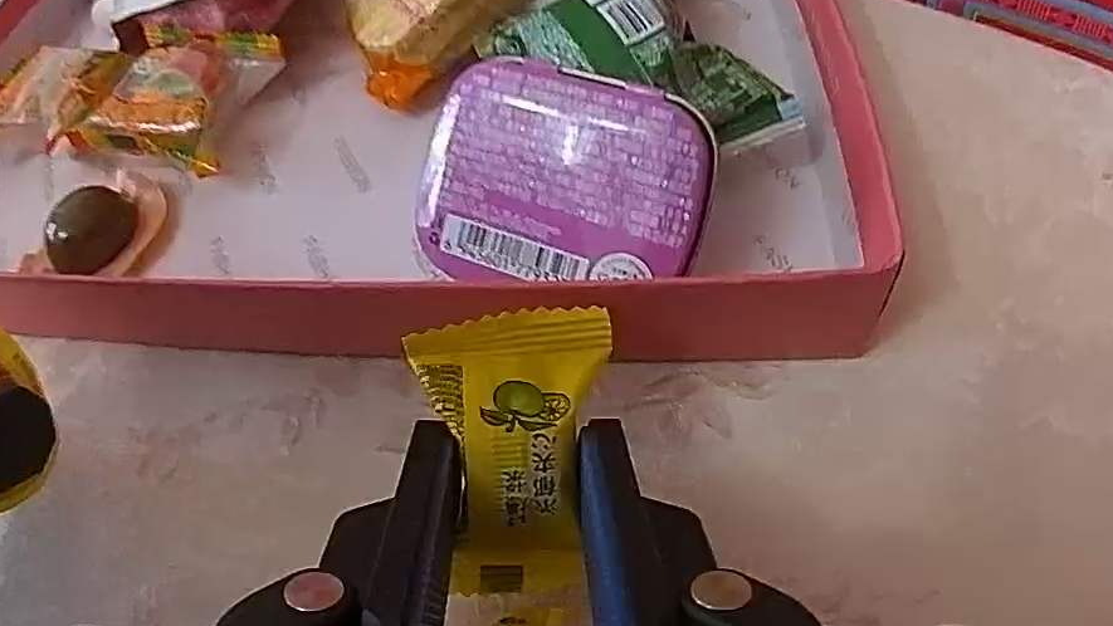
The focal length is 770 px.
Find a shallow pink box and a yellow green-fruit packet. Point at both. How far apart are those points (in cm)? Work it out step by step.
Shallow pink box: pixel (286, 254), depth ≈ 18.1 cm
Yellow green-fruit packet: pixel (509, 378), depth ≈ 11.9 cm
Offset across the image ≈ 5.8 cm
Depth offset = 18.1 − 11.9 = 6.2 cm
Straight-line distance = √(offset across the image² + depth offset²) = √(5.8² + 6.2²) = 8.5 cm
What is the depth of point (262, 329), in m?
0.153
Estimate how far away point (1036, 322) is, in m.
0.149
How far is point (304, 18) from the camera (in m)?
0.246
